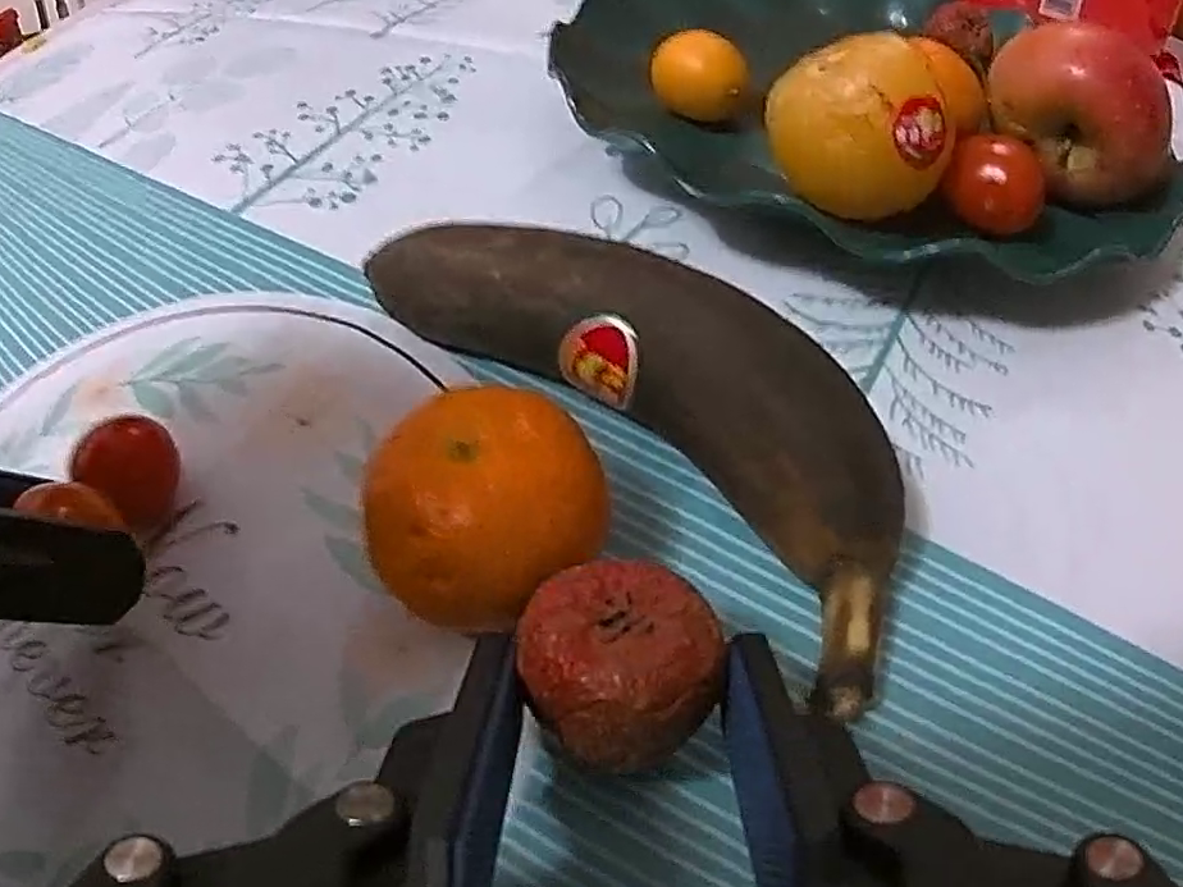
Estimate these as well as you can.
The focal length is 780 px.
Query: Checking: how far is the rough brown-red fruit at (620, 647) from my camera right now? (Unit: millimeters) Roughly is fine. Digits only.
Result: 108
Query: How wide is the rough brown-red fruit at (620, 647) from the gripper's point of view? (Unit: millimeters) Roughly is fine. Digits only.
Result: 29
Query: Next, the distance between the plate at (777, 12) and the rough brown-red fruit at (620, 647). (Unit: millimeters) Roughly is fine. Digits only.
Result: 314
